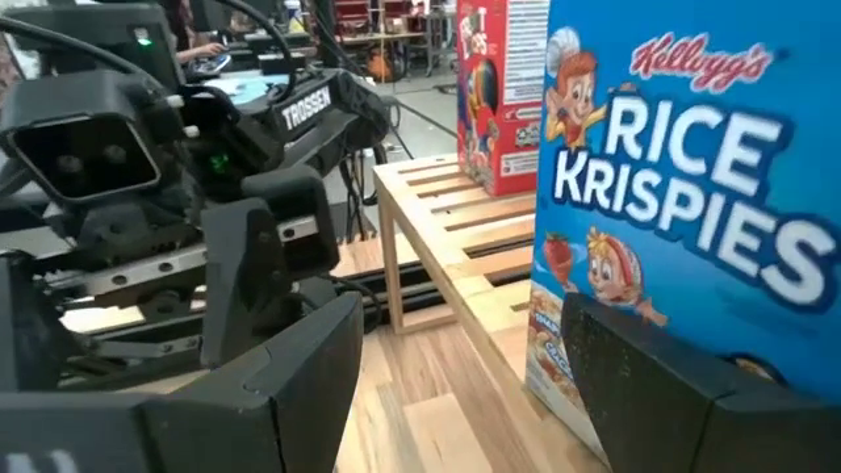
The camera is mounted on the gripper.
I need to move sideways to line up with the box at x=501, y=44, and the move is 31 mm to the right.
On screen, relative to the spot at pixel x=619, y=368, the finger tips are higher.
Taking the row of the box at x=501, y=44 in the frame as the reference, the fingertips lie below it.
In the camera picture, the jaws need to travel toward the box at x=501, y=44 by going up.
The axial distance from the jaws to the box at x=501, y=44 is 166 mm.
